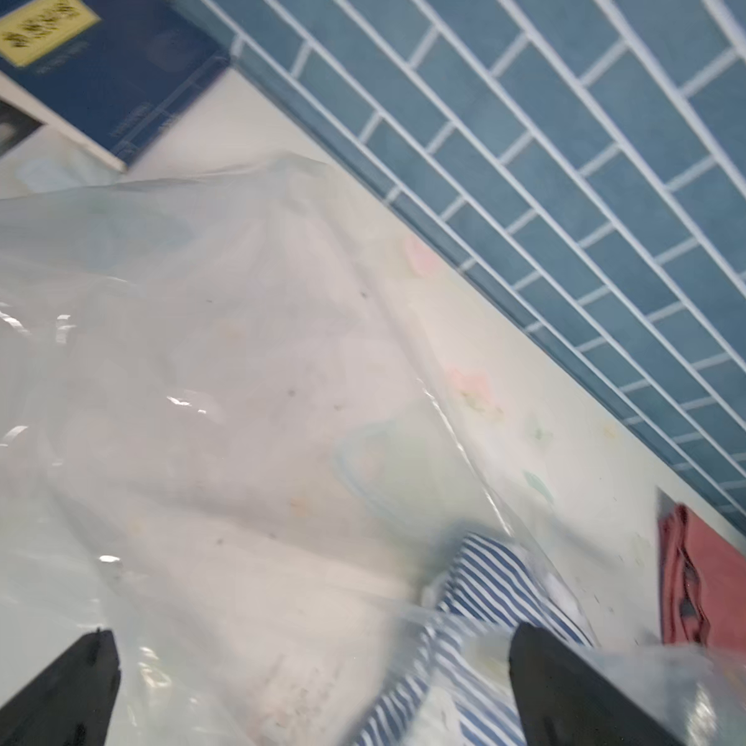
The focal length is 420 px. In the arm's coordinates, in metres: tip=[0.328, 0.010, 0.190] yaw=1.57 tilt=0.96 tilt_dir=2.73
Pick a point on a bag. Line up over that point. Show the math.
Bag: at (115, 355)
Where the gripper would land: (155, 588)
Error right in the image ≈ -0.043 m
Error up in the image ≈ 0.133 m
Image right, in the arm's axes = (cos(yaw), sin(yaw)) = (cos(1.57), sin(1.57)) = (0.001, 1.000)
Image up, in the arm's axes = (-sin(yaw), cos(yaw)) = (-1.000, 0.001)
Move = error right × image right + error up × image up = -0.043 × (0.001, 1.000) + 0.133 × (-1.000, 0.001) = (-0.133, -0.043) m
Goal = tip + move = (0.328, 0.010) + (-0.133, -0.043) = (0.195, -0.033) m
Distance to move = √((-0.133)² + (-0.043)²) = 0.140 m
Lined up to begin with (within 0.02 m)? 0.140 ≥ 0.02, so no
